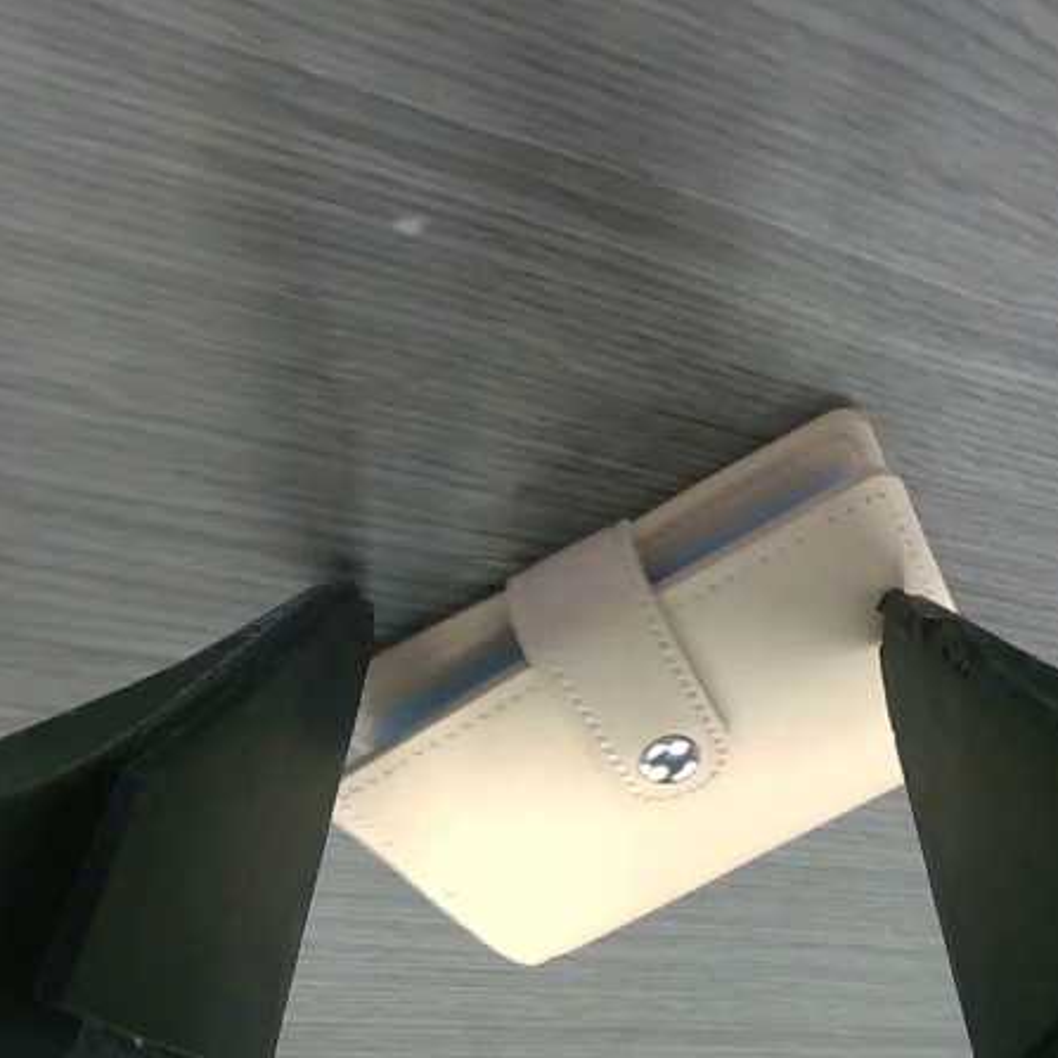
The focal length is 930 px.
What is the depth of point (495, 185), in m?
0.125
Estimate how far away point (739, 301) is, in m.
0.140
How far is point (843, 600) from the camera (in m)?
0.149
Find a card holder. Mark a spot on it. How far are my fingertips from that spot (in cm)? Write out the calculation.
Where the fingertips would meet: at (620, 609), depth ~ 14.9 cm
Card holder: at (656, 708), depth ~ 15.0 cm
Ahead = object depth - fingertip depth = 15.0 - 14.9 = 0.1 cm
Right of the fingertips ~ 0.6 cm
Down from the fingertips ~ 1.6 cm
Total distance = sqrt(ahead**2 + right**2 + down**2) = sqrt(0.1**2 + 0.6**2 + 1.6**2) = 1.7 cm
